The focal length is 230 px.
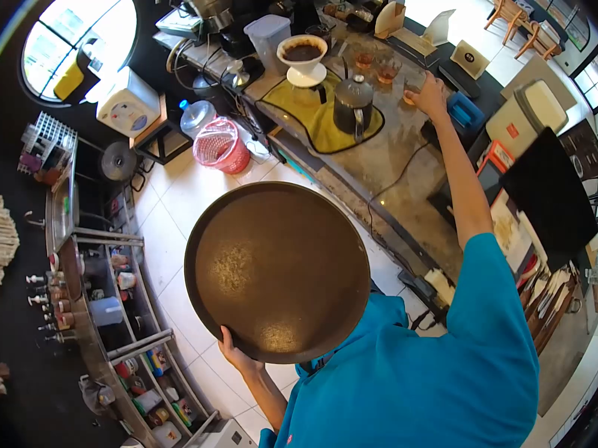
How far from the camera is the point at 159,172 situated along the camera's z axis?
1.75 m

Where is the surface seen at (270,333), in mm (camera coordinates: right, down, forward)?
(-57, 213, 406)

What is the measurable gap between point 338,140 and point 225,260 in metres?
0.41

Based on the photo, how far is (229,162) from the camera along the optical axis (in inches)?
54.45

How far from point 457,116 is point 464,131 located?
0.06 m

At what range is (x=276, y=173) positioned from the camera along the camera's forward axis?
5.003 ft

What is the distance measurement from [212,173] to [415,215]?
165.7 cm

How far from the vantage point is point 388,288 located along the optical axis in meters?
1.31

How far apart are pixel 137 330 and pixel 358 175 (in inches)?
75.86

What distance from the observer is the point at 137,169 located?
178.9 centimetres

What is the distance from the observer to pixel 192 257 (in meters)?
0.41

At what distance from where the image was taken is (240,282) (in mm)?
415

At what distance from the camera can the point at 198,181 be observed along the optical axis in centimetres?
173.5

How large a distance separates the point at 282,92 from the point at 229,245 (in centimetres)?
48.3

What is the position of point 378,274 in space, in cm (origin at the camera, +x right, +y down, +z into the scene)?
(50.4, 31.6, 136.4)

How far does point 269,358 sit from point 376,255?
47.40 inches

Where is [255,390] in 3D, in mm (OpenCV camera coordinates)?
(-90, 335, 364)

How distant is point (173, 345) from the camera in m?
1.49
